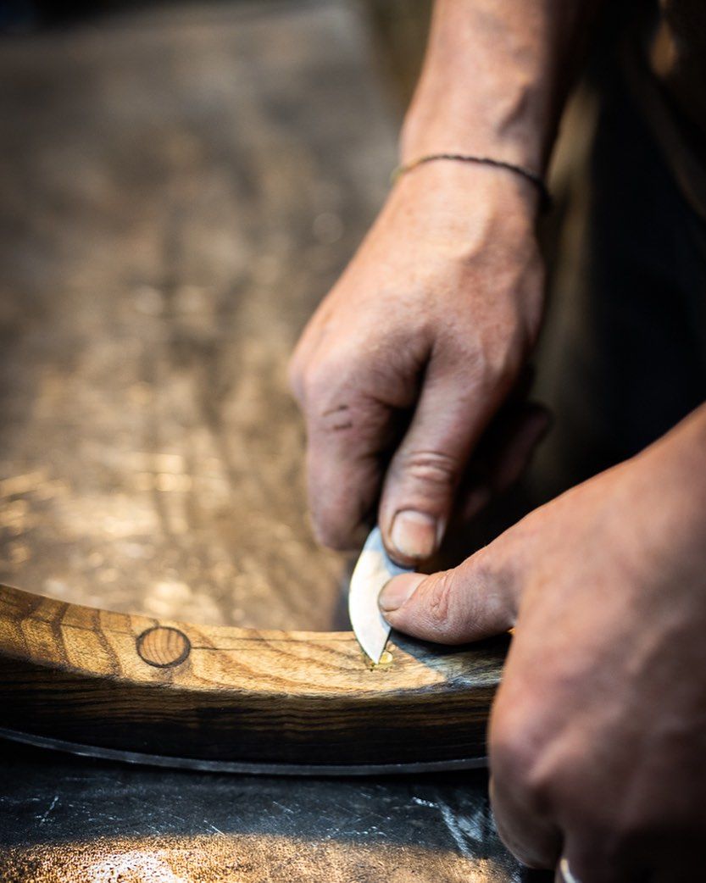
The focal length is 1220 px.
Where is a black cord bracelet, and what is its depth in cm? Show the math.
Pixel: (481, 161)
Edges: (398, 166), (545, 184)
Size in the image = sqrt((545 - 398)**2 + (184 - 166)**2) = 148 px
Physical size ~ 6.2 cm
Distance = focal length * physical size / size in the image = 1220 * 6.2 / 148 = 51.1 cm
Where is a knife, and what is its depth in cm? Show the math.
Pixel: (368, 594)
Edges: (368, 656), (376, 527)
Size in the image = sqrt((376 - 368)**2 + (656 - 527)**2) = 129 px
Physical size ~ 4.6 cm
Distance = focal length * physical size / size in the image = 1220 * 4.6 / 129 = 43.5 cm
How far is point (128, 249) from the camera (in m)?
0.68
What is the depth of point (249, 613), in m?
0.50
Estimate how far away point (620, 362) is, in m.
0.61
